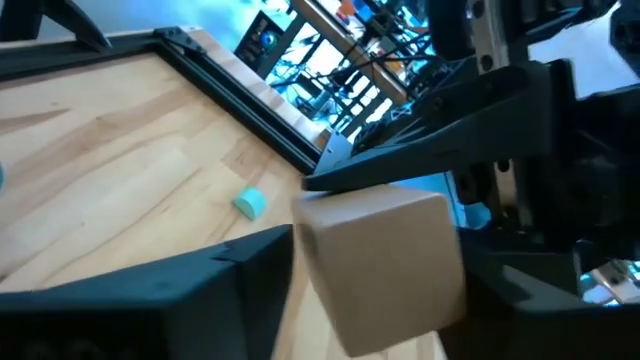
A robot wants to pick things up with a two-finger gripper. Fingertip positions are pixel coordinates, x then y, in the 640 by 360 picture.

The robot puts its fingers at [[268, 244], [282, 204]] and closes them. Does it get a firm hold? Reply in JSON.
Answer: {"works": false, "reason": "misses"}

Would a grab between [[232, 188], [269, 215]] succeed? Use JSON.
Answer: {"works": true}

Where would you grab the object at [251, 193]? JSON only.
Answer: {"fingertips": [[232, 188], [267, 218]]}

